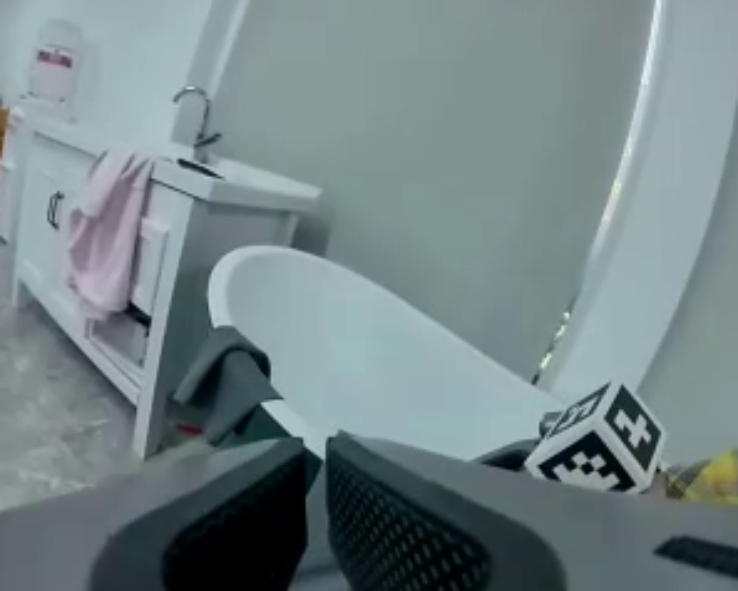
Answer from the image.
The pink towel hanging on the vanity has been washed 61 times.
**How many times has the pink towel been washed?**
The pink towel has been washed 61 times.

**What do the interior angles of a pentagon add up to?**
The interior angles of a pentagon add up to 540 degrees.

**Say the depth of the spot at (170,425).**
105.4 cm

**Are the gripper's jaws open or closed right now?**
The gripper looks closed or very nearly closed, with its jaws almost touching.

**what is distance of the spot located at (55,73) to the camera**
142.5 cm

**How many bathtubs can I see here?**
There is one bathtub.

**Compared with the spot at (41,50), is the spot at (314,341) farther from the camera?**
no

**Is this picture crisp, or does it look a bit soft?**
It looks a bit soft and blurry, without much fine detail.

